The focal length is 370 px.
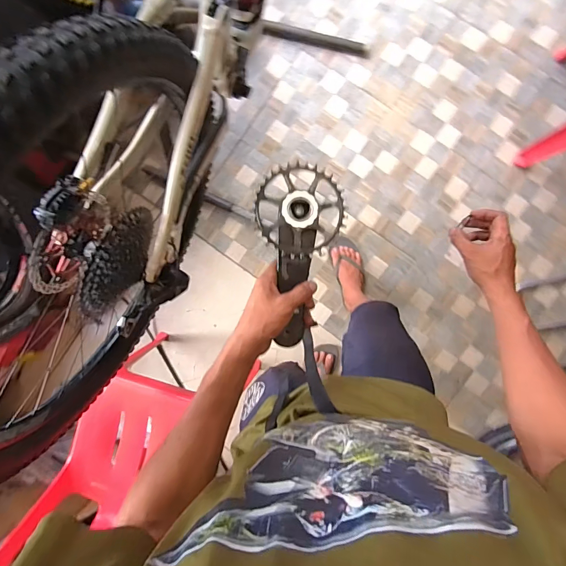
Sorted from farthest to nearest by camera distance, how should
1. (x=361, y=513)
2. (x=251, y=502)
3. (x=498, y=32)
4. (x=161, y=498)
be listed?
(x=498, y=32) > (x=161, y=498) > (x=251, y=502) > (x=361, y=513)

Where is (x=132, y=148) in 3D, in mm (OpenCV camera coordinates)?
(-273, -249, 658)

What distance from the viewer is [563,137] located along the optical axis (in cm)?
101.9

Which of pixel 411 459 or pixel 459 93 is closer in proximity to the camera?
pixel 411 459

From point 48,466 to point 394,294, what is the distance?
1.442m

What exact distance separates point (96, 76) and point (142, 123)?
0.324 m

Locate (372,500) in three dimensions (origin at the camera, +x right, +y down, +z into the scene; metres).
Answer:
(0.064, 0.151, 0.274)

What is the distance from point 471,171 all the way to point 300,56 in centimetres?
76.3

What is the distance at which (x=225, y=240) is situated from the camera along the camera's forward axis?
55.15 inches

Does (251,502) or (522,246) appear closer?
(251,502)

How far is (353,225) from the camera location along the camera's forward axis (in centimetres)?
131.3

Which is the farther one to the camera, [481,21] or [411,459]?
[481,21]

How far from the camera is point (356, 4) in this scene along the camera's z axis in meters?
1.236

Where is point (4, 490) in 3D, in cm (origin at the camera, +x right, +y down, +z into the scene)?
(-89.6, 65.8, 129.9)

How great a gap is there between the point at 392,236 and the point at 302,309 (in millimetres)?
918

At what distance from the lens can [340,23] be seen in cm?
125.7

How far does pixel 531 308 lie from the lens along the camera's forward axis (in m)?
1.292

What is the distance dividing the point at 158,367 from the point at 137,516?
1083 millimetres

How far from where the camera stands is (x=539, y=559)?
0.211m

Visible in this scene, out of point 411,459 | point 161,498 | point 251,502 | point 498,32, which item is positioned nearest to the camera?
point 251,502

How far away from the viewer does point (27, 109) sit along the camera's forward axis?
29.4cm

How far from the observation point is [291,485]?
0.315 meters

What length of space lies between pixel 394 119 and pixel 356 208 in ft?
1.158
